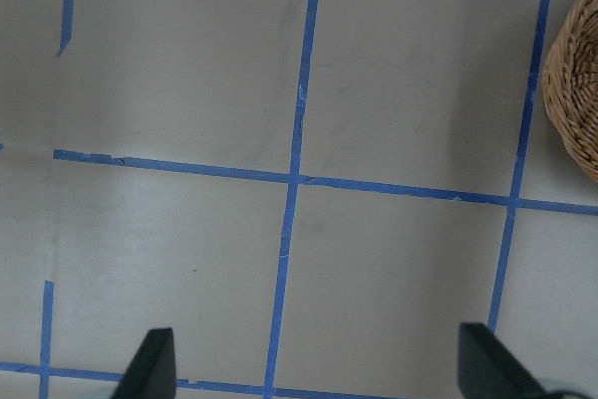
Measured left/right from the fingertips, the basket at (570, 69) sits 24.7 cm right.
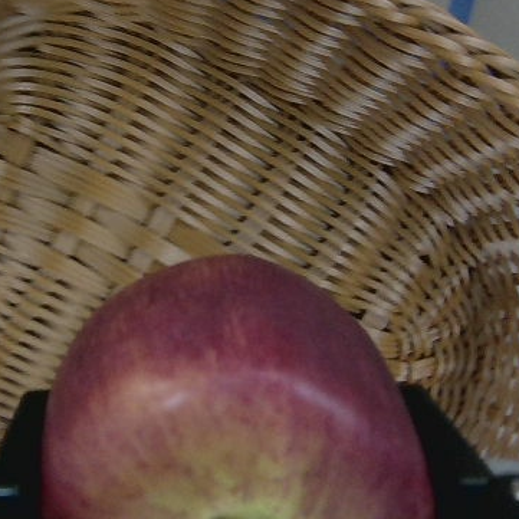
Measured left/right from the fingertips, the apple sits 0.3 cm left.
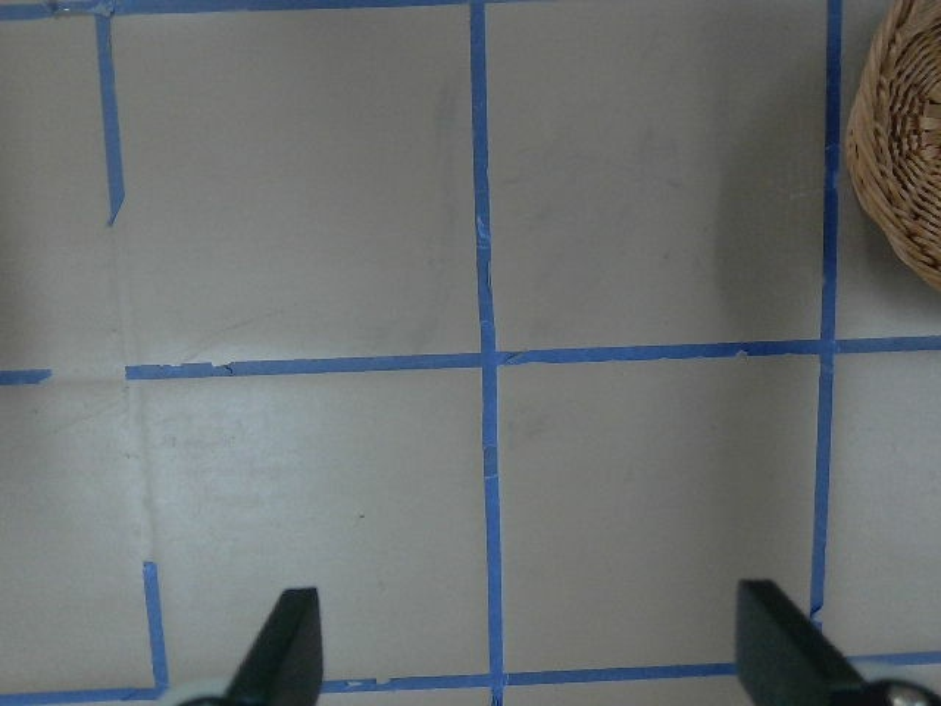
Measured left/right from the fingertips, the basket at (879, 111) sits 21.9 cm right.
